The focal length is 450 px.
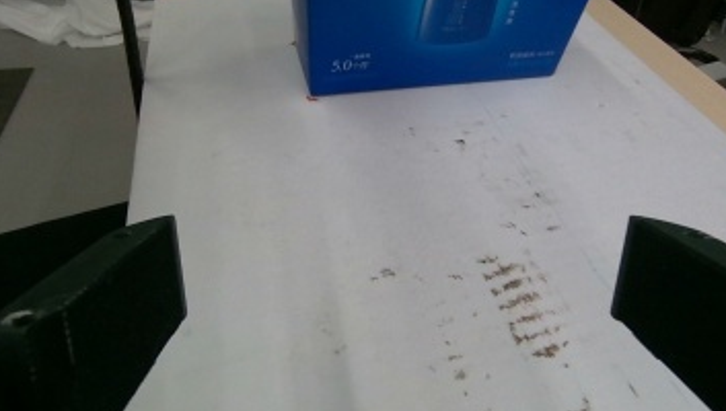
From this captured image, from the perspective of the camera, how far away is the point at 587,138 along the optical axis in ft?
1.263

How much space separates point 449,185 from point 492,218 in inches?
1.61

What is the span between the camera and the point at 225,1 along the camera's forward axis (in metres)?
0.510

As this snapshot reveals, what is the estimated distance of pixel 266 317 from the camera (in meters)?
0.261

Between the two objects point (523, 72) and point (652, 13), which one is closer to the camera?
point (523, 72)

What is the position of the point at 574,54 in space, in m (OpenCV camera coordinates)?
(0.224, -0.160, 0.475)

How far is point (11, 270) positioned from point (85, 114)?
3.803 feet

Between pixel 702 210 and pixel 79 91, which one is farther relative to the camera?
pixel 79 91

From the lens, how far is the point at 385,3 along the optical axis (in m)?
0.349

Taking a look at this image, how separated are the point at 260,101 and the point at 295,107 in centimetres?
3.2

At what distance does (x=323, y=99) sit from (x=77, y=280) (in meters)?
0.351

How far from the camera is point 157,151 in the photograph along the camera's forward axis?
0.345 metres

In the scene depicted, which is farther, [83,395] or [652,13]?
[652,13]

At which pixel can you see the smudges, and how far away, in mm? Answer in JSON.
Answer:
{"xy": [523, 303], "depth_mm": 277}

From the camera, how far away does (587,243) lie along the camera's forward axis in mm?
311

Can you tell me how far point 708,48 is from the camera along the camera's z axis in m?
1.788

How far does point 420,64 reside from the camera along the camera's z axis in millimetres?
399

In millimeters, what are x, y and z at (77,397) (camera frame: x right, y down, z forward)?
(-39, 26, 61)
